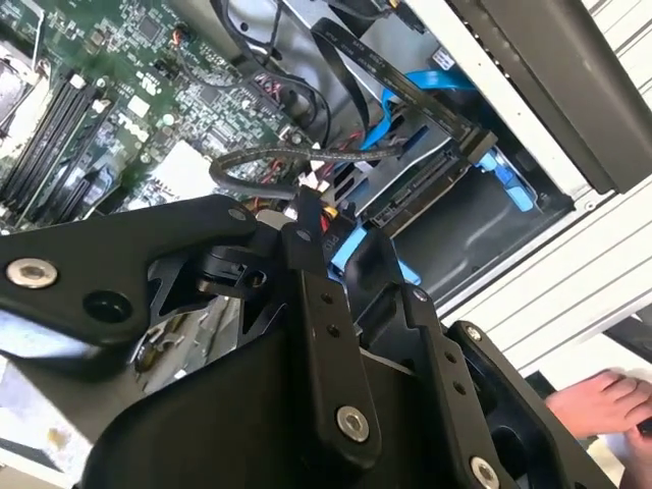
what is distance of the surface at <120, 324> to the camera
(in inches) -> 2.6 in
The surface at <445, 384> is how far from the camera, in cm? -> 8.5 cm
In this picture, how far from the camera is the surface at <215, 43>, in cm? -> 30.2 cm
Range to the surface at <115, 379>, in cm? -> 6.9 cm
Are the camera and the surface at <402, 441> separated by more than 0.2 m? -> no
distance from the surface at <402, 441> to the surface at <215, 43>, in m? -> 0.310 m
